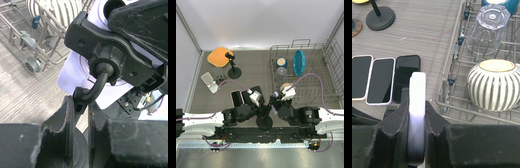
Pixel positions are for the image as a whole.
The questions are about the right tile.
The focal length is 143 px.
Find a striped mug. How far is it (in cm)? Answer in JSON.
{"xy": [495, 85], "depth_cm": 23.0}
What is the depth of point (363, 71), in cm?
43.3
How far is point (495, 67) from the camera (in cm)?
24.9
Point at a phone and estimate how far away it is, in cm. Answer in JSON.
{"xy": [418, 85], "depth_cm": 11.4}
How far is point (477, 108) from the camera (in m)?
0.35
